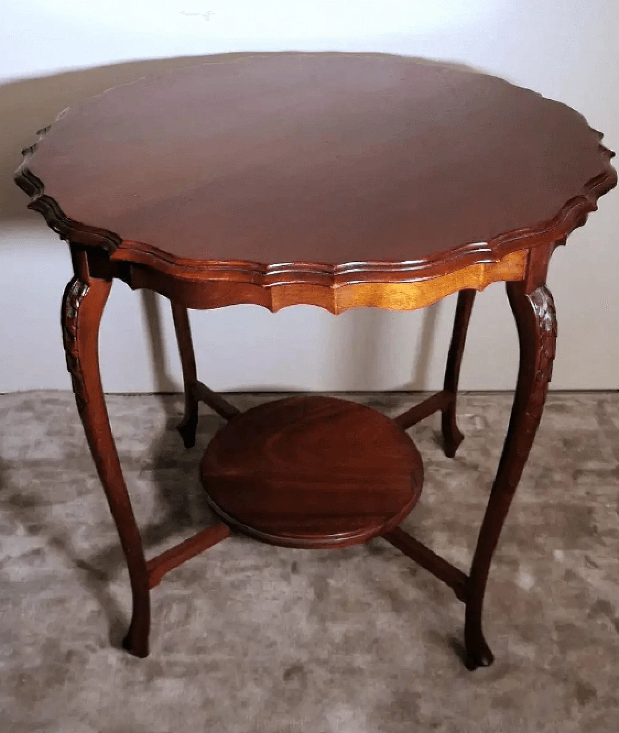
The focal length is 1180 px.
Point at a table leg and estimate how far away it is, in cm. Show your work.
Location: (514, 446)
Edge pixels: (470, 668), (543, 287)
Apparent span = sqrt((543 - 470)^2 + (668 - 287)^2) = 388 px
Real span: about 52.4 cm
Depth = focal length * real span / apparent span = 1180 * 52.4 / 388 = 159.4 cm
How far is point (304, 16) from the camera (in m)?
1.96
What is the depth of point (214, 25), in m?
1.97
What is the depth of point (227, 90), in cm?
178.2
